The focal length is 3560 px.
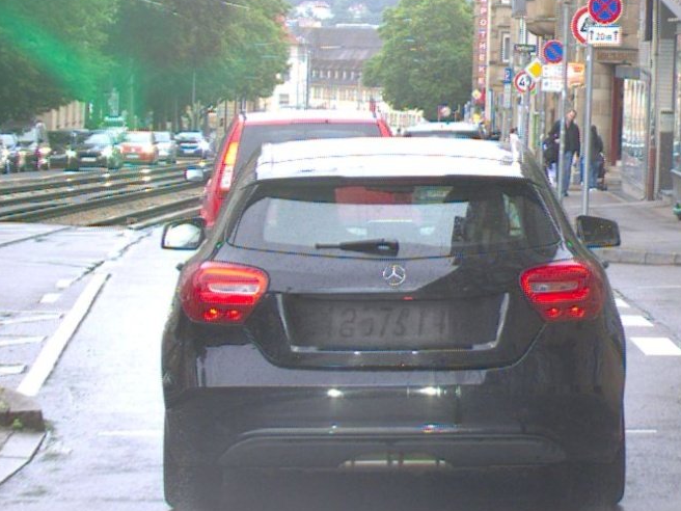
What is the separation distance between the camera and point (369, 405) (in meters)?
12.8

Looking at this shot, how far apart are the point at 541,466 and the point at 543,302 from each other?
590mm

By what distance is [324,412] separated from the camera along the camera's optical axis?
42.2 ft

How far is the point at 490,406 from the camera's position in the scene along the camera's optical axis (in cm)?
1283

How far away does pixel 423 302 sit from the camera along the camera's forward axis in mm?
12781

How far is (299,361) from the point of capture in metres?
12.9

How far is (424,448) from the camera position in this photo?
41.9ft

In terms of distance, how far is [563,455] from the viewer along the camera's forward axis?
12.8 m

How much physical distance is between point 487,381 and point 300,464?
74 cm

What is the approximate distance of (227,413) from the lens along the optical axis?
42.2 ft

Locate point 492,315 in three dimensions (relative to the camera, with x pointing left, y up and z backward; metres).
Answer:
(-0.55, -0.21, -12.78)

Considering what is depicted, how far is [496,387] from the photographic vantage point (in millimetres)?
12776

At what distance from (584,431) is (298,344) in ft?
3.55

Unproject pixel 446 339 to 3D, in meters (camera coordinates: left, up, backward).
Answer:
(-0.38, -0.30, -12.82)

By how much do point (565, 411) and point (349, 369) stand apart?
2.61 ft

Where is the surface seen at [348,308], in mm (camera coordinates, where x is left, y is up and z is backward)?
(-27, -194, -12908)

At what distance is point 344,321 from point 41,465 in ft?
10.7
